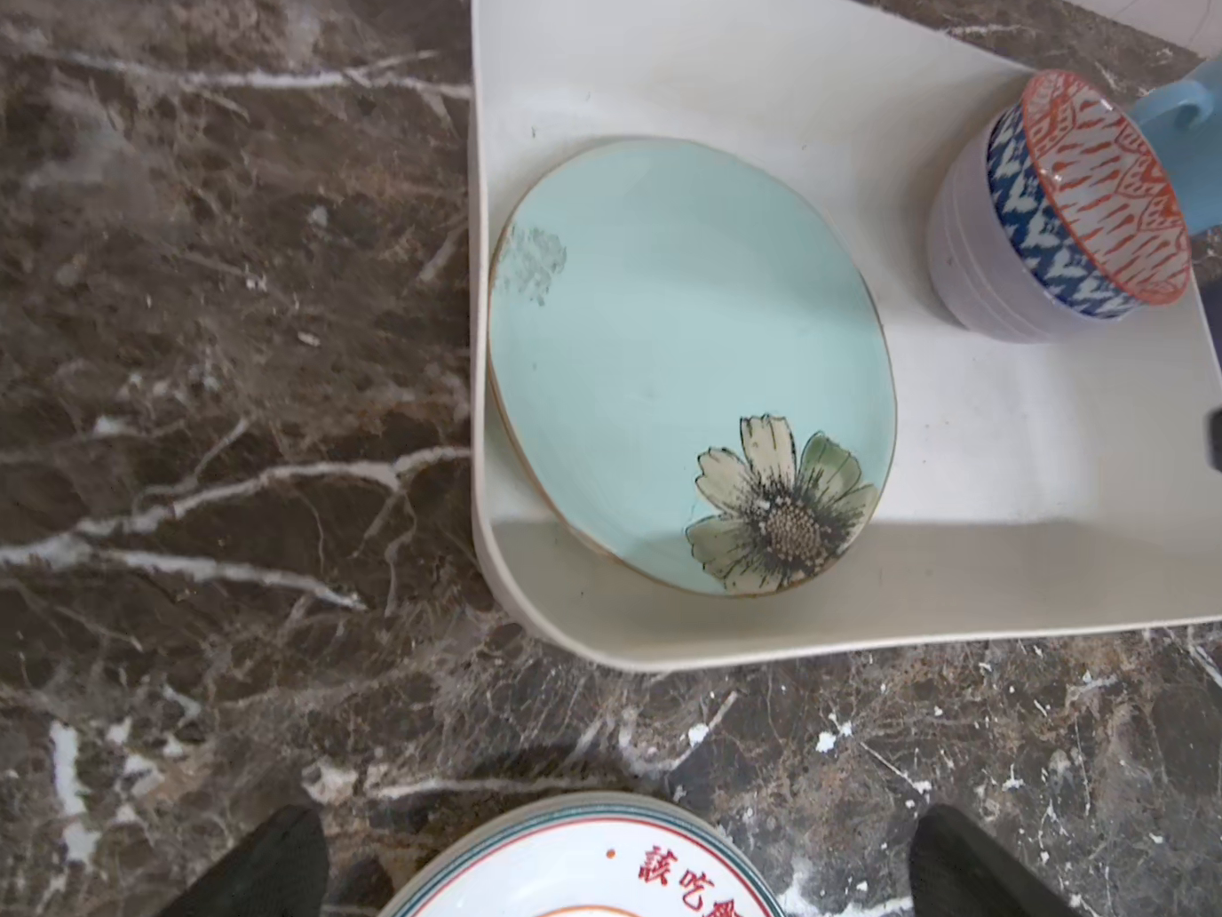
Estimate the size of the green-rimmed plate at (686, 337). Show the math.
Physical size ≈ 19.6 cm
Edge pixels: (611, 144), (770, 592)
Size in the image = √((770 - 611)² + (592 - 144)²) = 475 px
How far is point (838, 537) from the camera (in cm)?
26.5
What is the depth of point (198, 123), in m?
0.233
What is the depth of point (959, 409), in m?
0.335
